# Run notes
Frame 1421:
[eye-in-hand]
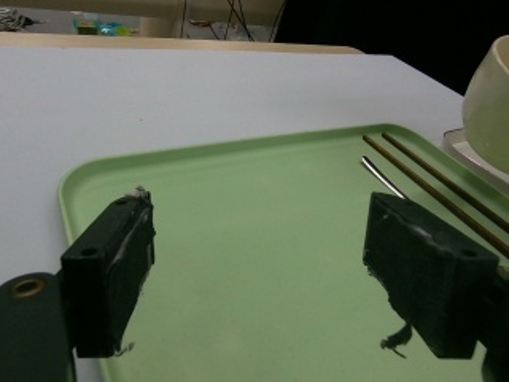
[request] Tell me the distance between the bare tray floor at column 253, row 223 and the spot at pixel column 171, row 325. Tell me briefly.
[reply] Somewhere around 9.4cm.
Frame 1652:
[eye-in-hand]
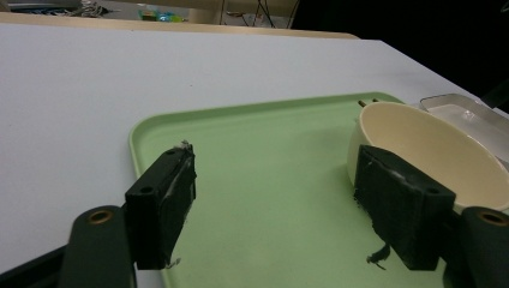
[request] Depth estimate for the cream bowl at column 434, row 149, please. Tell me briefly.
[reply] Roughly 24.9cm from the viewpoint.
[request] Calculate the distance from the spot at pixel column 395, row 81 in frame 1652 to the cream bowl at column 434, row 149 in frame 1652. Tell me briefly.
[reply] Close to 28.2cm.
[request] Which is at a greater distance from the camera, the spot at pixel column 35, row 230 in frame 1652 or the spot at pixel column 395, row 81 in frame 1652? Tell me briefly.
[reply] I'd go with the spot at pixel column 395, row 81 in frame 1652.
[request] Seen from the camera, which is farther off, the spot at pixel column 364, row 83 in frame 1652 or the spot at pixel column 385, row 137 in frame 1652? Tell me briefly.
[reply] It's the spot at pixel column 364, row 83 in frame 1652.
